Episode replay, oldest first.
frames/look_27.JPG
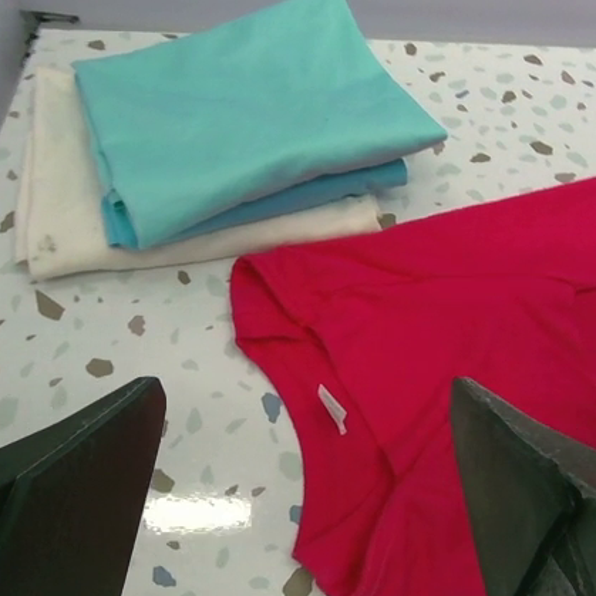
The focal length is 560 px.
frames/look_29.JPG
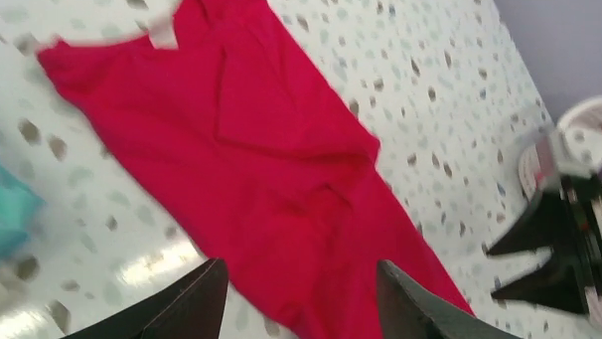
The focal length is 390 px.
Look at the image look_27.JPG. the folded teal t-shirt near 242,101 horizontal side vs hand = left
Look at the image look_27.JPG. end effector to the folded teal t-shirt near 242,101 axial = 0.306 m
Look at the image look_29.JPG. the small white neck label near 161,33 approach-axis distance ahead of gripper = 0.309 m
